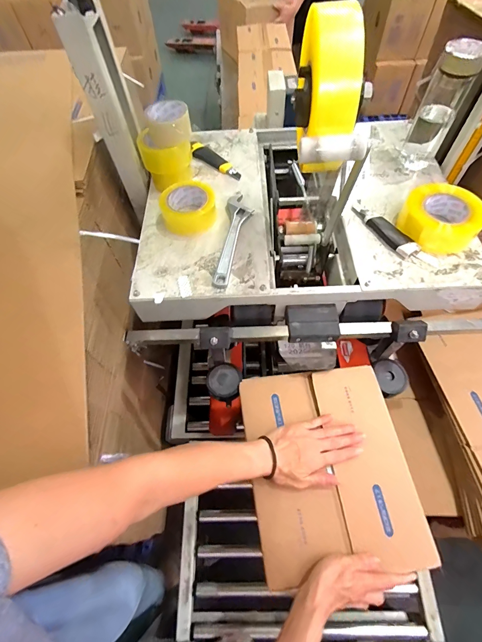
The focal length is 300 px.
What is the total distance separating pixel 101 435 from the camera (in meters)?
0.64

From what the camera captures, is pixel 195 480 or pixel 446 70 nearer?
pixel 195 480

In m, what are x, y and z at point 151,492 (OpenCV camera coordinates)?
(-0.099, 0.190, 0.334)

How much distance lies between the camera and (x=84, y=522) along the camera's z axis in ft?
0.86

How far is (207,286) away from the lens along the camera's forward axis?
0.57 metres

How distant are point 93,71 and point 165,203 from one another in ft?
0.78

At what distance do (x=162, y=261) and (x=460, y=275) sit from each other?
0.57 metres

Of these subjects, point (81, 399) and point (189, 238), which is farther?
point (189, 238)

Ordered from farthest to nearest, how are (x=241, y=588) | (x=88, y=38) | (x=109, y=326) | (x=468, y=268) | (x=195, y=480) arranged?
(x=241, y=588), (x=109, y=326), (x=468, y=268), (x=88, y=38), (x=195, y=480)

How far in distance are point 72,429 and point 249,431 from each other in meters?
0.31

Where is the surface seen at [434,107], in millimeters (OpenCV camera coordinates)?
(406, -448, 634)

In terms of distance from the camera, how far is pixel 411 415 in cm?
79.6

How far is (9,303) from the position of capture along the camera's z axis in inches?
18.79

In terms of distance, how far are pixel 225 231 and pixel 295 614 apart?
0.63m

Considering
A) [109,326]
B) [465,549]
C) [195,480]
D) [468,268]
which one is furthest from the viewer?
[465,549]

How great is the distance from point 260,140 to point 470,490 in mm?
998

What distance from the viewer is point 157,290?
0.58m

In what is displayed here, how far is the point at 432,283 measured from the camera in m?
0.56

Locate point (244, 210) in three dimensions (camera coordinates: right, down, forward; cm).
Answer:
(0.7, -24.0, 65.8)

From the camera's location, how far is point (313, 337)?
574 mm

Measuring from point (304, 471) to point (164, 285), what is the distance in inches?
16.28

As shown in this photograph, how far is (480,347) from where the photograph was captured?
0.81 m

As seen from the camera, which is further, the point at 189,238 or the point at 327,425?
the point at 189,238
